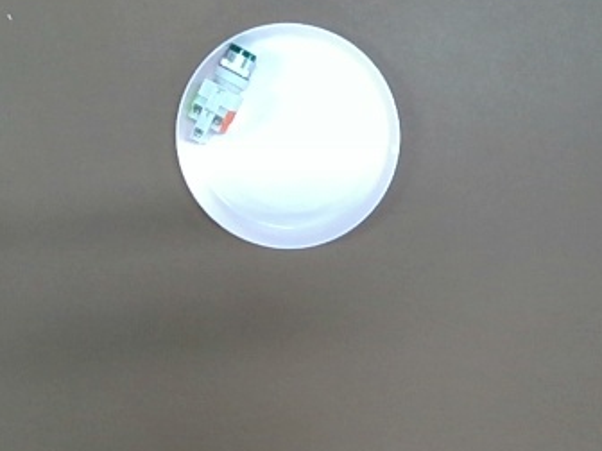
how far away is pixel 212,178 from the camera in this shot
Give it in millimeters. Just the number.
590

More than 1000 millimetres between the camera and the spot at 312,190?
No

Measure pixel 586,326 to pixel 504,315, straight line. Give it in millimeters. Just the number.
75

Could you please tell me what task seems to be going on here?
It may be a pick-and-place task involving the small part in the round white dish, though no movement is visible.

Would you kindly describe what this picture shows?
A round white dish sits on a plain brownish-grey surface, with a small white, green and orange-red component resting near its upper-left edge.

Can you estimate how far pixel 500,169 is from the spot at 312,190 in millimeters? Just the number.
161

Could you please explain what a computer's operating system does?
An operating system manages a computer's hardware and lets other programs run on it.

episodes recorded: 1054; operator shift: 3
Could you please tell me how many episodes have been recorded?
1054 episodes have been recorded.

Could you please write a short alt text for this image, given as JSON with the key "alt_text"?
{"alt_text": "A small switch-like part with green and red details in a round white dish on a brownish-grey surface"}

